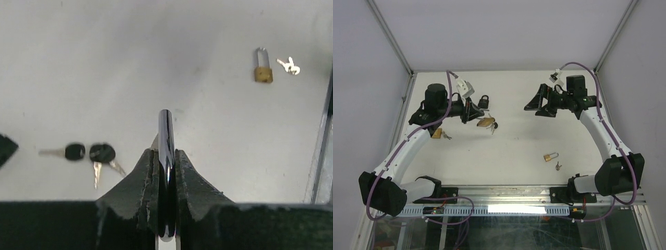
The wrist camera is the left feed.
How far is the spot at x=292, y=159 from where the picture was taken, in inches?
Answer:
Close to 17.1 in.
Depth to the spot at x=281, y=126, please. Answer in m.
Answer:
0.454 m from the camera.
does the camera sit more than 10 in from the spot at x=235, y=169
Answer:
yes
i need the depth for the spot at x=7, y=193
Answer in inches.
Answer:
14.0 in, roughly.
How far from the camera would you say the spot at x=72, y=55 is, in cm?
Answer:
The camera is 44.5 cm from the spot at x=72, y=55.
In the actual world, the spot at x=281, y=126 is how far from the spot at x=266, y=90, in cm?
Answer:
I'd say 6.9 cm.
